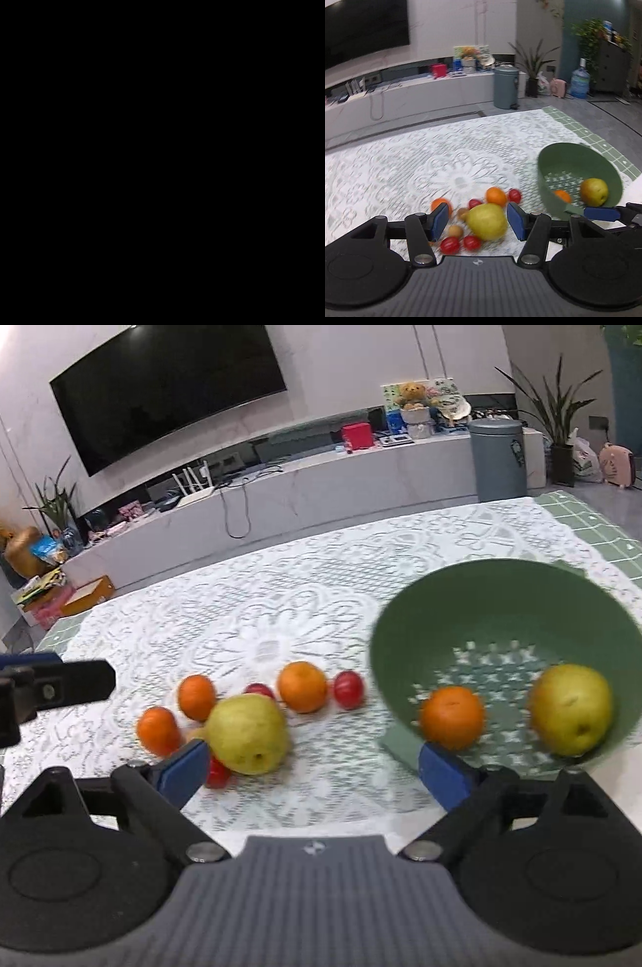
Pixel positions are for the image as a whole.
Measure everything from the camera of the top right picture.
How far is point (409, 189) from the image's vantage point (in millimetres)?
389

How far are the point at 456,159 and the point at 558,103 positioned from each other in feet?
6.279

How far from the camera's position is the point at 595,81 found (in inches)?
87.49

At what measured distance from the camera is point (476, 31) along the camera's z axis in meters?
1.615

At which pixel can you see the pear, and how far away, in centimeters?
(487, 224), 26.7 centimeters

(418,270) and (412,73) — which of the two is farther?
(412,73)

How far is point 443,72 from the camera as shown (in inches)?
65.54

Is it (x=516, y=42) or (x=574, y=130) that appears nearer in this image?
(x=574, y=130)

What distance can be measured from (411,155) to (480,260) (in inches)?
18.78

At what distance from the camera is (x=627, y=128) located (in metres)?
1.613

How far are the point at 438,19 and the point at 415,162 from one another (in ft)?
5.619

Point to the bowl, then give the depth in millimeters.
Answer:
(579, 156), 399 millimeters

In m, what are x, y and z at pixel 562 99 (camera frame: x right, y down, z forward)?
(1.024, -0.765, 2.117)

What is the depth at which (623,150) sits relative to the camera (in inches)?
50.34

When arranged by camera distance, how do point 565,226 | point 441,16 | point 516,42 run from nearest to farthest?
point 565,226 → point 441,16 → point 516,42

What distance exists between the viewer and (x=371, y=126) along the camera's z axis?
1526mm

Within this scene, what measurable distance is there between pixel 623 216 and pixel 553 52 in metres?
2.564

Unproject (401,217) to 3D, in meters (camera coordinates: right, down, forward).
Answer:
(-0.165, 0.118, 0.326)

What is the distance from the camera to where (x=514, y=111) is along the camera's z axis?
174.0 cm
